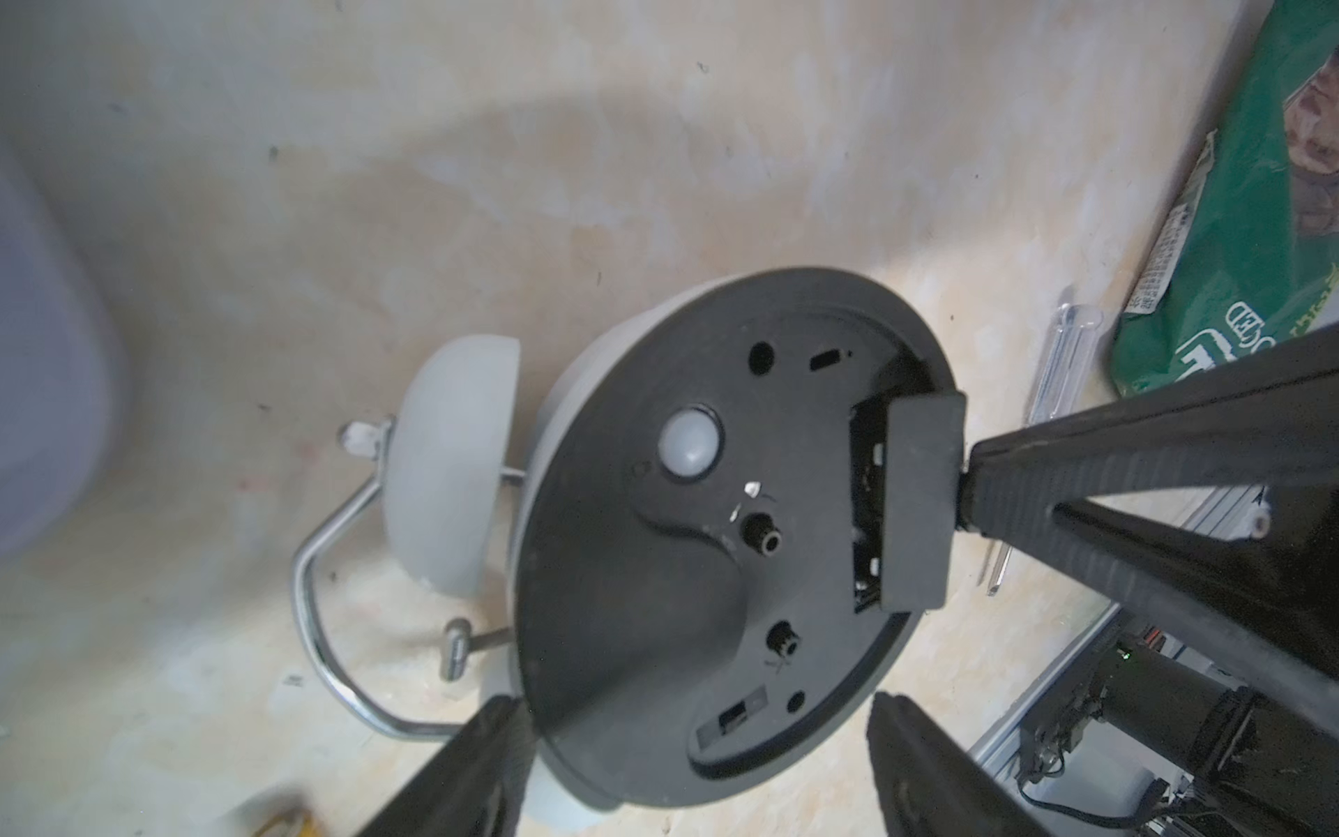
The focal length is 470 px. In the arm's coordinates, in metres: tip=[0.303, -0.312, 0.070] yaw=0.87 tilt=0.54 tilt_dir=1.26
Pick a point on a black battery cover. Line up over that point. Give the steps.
Black battery cover: at (916, 501)
Where the gripper would land: (683, 705)
Gap right in the picture ≈ 0.050 m
Gap up in the picture ≈ 0.036 m
Picture right, in the arm's axes = (cos(yaw), sin(yaw)) = (cos(0.87), sin(0.87)) = (0.645, 0.764)
Picture up, in the arm's axes = (-sin(yaw), cos(yaw)) = (-0.764, 0.645)
Move = gap right × picture right + gap up × picture up = 0.050 × (0.645, 0.764) + 0.036 × (-0.764, 0.645) = (0.005, 0.061) m
New position = tip + move = (0.303, -0.312) + (0.005, 0.061) = (0.308, -0.251) m
Length of the move = √(0.005² + 0.061²) = 0.061 m
Lined up already (within 0.02 m)? 0.061 ≥ 0.02, so no
